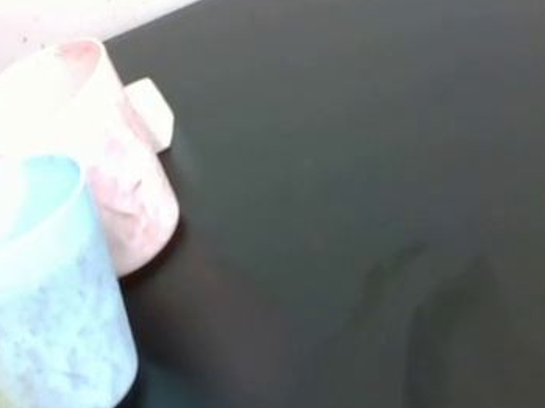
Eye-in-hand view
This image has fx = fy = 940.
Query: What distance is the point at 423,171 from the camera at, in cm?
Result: 36.6 cm.
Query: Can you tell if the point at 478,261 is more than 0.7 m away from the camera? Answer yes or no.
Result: No.
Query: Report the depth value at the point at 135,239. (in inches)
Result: 15.3 in.
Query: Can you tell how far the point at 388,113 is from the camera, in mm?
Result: 407 mm.
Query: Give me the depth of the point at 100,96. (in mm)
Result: 365 mm.
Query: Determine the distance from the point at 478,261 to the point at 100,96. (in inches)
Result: 6.1 in.
